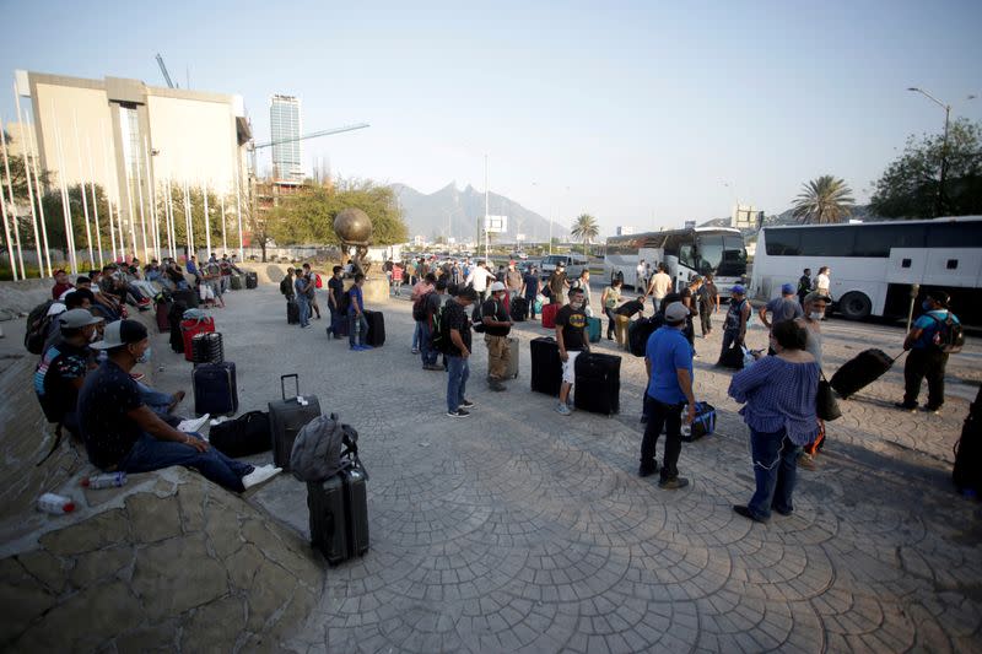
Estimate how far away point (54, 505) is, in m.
2.756
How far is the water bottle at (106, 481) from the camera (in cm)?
302.7
